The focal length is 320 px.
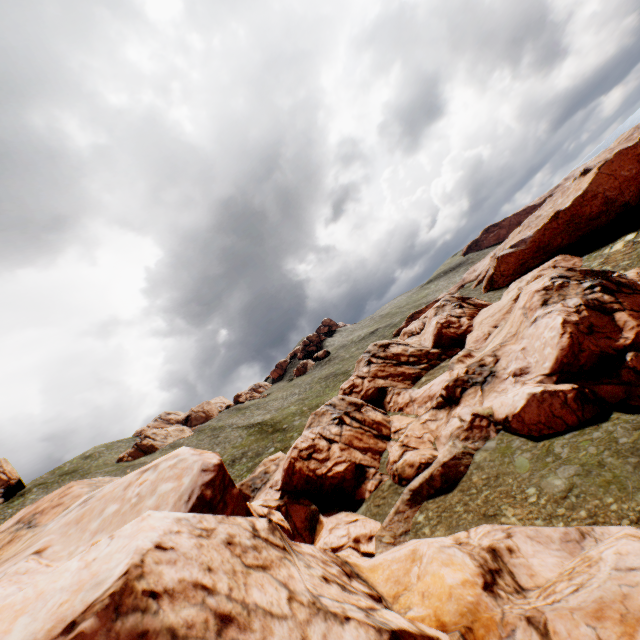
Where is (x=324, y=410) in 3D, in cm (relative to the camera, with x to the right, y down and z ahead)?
(54, 1091, 3856)

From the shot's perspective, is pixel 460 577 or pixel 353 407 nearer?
pixel 460 577

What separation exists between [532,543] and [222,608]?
1275cm

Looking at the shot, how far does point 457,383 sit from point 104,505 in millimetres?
30643

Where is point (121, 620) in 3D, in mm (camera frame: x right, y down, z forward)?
(-3547, 5370, 5719)

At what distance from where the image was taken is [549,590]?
419 inches

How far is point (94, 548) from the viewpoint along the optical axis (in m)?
7.55

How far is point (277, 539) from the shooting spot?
9672 mm

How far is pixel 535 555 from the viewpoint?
12406mm

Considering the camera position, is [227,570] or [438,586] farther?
[438,586]

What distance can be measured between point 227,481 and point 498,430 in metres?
22.3

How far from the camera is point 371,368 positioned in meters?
48.8

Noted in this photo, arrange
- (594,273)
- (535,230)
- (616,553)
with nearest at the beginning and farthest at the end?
1. (616,553)
2. (594,273)
3. (535,230)

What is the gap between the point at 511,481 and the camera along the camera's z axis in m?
21.1

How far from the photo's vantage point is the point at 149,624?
5.78 m

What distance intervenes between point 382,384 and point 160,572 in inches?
1619

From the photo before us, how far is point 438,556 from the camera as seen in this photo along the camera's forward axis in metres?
12.3

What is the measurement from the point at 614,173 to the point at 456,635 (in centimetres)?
6969

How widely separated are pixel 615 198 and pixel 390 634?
230 ft

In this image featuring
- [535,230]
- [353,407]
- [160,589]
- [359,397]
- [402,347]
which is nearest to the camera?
[160,589]

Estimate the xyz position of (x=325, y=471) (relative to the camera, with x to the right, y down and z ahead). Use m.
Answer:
(0.53, 14.47, 30.56)

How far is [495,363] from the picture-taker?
3238cm

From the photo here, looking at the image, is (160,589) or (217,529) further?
(217,529)
